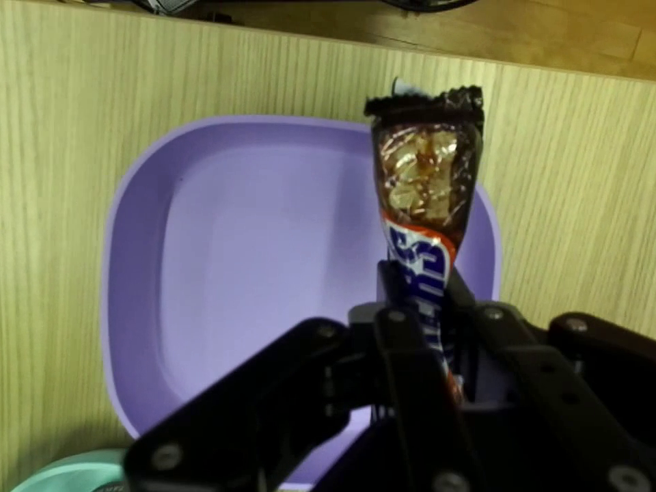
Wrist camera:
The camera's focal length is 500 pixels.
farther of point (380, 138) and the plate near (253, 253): the plate near (253, 253)
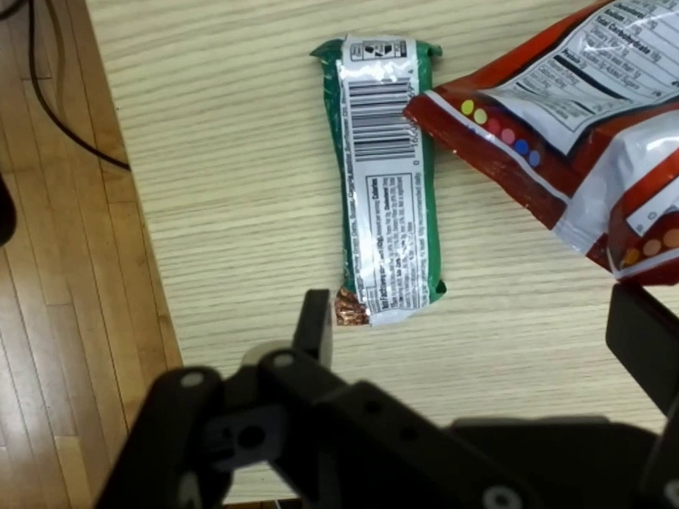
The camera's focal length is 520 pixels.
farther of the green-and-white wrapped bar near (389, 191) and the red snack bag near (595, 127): the green-and-white wrapped bar
